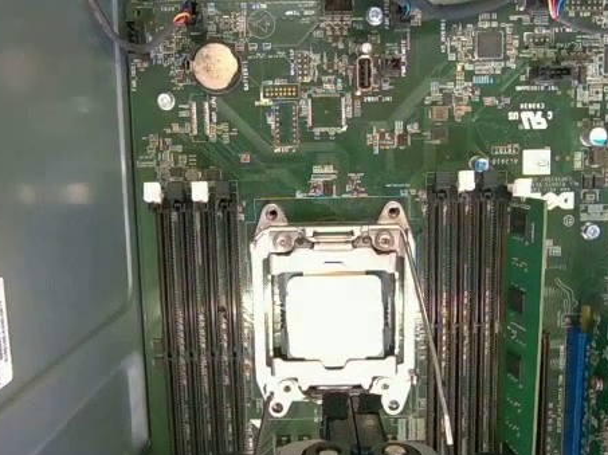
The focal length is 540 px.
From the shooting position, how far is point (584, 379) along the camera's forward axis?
242 mm

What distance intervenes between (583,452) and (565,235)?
0.333 feet

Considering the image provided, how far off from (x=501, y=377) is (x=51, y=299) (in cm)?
19.3

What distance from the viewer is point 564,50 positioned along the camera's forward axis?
23.3cm

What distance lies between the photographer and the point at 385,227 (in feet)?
0.793

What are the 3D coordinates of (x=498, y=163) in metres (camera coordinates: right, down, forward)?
(0.089, -0.030, 0.240)

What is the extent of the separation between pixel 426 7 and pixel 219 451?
0.734ft

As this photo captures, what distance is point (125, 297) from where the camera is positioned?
9.48 inches

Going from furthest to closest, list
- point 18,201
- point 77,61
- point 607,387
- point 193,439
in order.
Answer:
point 193,439 → point 607,387 → point 77,61 → point 18,201

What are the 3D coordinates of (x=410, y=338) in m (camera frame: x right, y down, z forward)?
(0.050, 0.052, 0.252)

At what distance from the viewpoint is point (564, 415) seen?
0.257m

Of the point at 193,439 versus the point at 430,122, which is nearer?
the point at 430,122

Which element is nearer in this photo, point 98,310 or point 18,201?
point 18,201

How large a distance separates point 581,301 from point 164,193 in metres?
0.200

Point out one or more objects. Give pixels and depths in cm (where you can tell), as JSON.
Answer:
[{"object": "thin wire locking lever", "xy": [438, 377]}, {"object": "cpu", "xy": [334, 318], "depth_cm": 24.4}]

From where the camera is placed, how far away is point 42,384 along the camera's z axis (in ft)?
0.559

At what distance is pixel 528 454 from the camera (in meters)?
0.228

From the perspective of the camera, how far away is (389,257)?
241 mm
